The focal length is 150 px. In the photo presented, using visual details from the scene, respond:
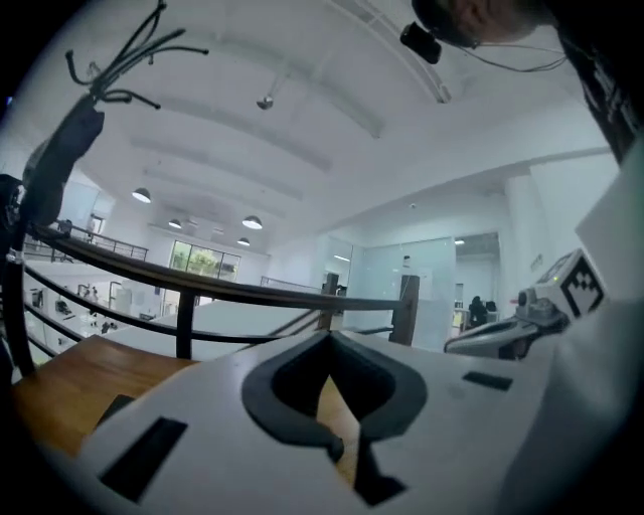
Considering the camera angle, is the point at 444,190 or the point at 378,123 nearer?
the point at 444,190

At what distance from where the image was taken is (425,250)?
3.253m

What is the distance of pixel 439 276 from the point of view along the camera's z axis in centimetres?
284.2

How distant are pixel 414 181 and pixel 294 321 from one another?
8.112 ft

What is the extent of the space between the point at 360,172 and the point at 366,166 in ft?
0.514

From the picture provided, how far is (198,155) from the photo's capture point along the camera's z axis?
115.90 inches

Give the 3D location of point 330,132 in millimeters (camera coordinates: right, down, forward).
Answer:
(126, -2456, 2497)

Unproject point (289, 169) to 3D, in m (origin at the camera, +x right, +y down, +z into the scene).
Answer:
(-0.907, -2.290, 3.600)

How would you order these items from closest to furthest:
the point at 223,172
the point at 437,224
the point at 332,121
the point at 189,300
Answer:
the point at 189,300 → the point at 332,121 → the point at 437,224 → the point at 223,172

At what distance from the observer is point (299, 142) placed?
2.808m

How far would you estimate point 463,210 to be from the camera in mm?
2581

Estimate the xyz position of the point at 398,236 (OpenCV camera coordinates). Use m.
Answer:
(2.023, -0.549, 3.860)

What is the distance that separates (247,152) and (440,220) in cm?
488.8

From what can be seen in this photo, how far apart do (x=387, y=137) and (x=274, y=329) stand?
3.596 metres

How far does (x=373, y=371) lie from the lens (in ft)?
0.201

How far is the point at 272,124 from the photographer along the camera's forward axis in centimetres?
237.1

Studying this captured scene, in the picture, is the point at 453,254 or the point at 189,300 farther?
the point at 453,254

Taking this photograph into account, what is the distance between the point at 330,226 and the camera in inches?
121.42

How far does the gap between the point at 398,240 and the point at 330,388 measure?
407.6 cm

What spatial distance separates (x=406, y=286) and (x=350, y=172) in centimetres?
242.6

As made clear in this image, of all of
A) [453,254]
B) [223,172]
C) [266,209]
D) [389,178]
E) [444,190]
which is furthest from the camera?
[266,209]

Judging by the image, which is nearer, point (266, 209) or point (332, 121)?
point (332, 121)

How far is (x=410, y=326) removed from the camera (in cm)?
132.5
